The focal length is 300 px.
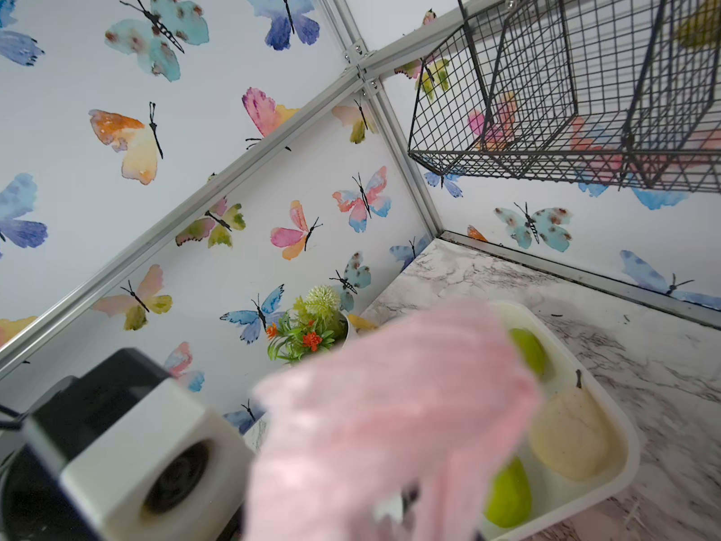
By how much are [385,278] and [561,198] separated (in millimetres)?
427

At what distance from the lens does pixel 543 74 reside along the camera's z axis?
1.134ft

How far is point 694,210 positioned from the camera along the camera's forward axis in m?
0.34

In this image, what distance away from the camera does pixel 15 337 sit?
445mm

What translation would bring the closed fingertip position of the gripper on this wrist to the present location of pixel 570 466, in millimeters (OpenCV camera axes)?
(211, 135, 210)

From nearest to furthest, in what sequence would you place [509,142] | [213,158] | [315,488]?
[315,488] < [509,142] < [213,158]

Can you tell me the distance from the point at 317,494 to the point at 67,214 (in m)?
0.61

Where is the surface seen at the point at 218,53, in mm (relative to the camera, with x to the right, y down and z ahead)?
(-238, -338, 505)

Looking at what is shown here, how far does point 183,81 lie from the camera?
0.50m

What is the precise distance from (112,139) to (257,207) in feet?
0.78

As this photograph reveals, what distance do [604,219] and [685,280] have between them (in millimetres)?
118

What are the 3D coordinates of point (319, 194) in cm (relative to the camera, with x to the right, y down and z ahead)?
(-8.8, -15.2, 65.2)

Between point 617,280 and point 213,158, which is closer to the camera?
point 617,280

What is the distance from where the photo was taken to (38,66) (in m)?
0.42

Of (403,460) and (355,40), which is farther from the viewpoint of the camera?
(355,40)

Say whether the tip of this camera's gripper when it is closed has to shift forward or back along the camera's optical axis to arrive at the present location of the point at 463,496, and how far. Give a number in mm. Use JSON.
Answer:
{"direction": "back", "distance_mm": 22}

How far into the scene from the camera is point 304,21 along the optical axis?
1.781ft

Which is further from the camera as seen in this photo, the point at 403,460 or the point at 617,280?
the point at 617,280

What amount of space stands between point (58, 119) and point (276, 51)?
1.130 feet

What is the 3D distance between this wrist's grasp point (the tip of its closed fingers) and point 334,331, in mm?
421

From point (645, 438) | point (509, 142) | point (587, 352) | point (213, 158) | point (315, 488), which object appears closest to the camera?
point (315, 488)

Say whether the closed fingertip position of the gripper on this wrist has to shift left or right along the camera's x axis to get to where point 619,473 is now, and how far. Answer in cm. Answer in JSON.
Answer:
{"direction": "right", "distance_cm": 23.2}

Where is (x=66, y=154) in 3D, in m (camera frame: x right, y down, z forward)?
(-0.443, -0.162, 0.457)

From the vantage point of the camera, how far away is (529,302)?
510mm

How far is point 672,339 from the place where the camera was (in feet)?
1.23

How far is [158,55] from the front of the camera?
0.47 metres

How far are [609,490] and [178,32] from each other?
2.507 feet
